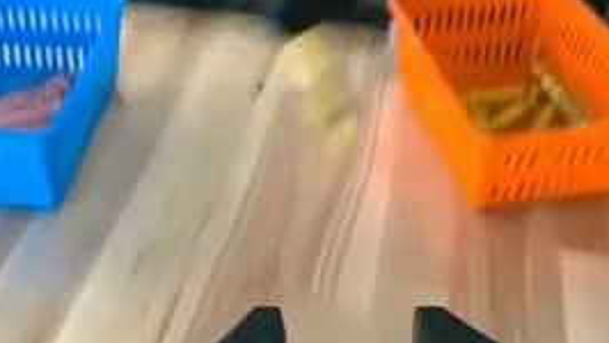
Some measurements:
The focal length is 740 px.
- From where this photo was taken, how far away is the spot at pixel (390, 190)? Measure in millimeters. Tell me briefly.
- The camera is 404 millimetres from the spot at pixel (390, 190).
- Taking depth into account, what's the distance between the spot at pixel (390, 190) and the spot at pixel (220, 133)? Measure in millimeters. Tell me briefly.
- They're about 108 millimetres apart.
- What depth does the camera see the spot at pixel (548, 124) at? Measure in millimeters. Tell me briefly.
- Looks like 440 millimetres.
